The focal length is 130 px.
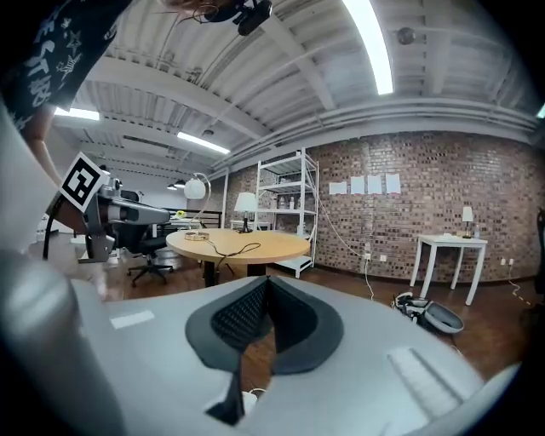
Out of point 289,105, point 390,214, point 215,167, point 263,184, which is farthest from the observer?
point 215,167

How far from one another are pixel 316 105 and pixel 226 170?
294.3cm

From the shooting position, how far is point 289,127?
1.855 metres

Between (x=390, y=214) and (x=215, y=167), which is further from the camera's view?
(x=215, y=167)

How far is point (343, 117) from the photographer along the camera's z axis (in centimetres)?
144.7

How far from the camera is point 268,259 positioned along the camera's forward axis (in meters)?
0.456

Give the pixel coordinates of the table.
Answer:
(238, 246)

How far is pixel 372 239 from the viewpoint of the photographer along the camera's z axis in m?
1.510

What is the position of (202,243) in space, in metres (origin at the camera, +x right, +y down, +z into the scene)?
(-0.347, 0.132, 0.569)

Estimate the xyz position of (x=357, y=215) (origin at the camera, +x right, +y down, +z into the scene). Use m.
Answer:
(1.188, -0.011, 1.663)

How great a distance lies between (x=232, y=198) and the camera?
11.452 ft

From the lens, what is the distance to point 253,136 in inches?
88.04

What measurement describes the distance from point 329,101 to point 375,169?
3.708ft

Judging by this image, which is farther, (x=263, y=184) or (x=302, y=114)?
(x=263, y=184)

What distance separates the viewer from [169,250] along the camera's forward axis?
212.6cm

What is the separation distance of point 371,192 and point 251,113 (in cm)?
234.8

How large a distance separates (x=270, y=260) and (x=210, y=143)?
2484 mm

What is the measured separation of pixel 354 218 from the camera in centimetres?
168.4
